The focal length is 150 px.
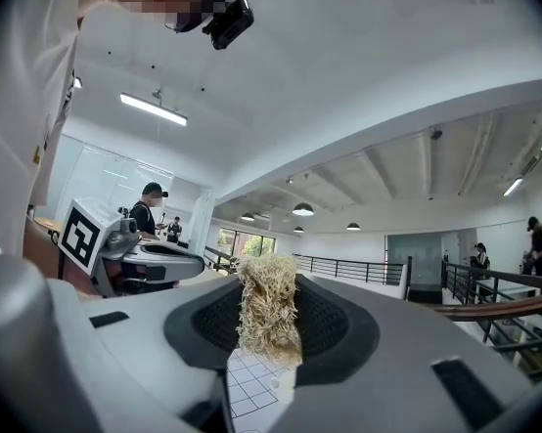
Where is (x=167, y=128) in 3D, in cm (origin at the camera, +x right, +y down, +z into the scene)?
(-237.6, -195.7, 264.4)

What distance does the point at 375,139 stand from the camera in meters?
0.973

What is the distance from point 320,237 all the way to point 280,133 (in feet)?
22.218

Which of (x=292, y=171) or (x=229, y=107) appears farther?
(x=229, y=107)

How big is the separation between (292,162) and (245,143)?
1.964 m

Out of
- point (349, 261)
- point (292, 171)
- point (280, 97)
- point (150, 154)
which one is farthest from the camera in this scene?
point (349, 261)

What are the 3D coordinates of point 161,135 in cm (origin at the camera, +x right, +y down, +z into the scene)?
(-252.2, -180.8, 266.1)

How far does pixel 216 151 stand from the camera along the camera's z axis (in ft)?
11.344

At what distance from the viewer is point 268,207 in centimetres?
717.6

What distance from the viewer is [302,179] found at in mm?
4967

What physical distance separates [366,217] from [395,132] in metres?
6.151

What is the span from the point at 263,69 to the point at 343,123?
1.868 metres

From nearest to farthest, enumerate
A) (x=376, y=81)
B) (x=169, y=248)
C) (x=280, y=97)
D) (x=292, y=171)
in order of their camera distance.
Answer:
(x=169, y=248) < (x=376, y=81) < (x=292, y=171) < (x=280, y=97)

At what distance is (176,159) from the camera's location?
9.512 feet

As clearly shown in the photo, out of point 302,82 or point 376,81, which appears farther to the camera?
point 302,82

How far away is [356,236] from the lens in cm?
634.4

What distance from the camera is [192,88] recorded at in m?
2.058

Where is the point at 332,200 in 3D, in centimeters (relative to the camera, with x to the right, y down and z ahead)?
(274.2, -68.3, 629.1)

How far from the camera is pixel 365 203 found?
6.048 m

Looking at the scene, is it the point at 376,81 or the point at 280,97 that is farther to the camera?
the point at 280,97

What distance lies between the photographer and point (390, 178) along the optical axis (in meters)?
4.009

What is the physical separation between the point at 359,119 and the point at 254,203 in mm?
6305

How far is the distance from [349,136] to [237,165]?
257.3 centimetres
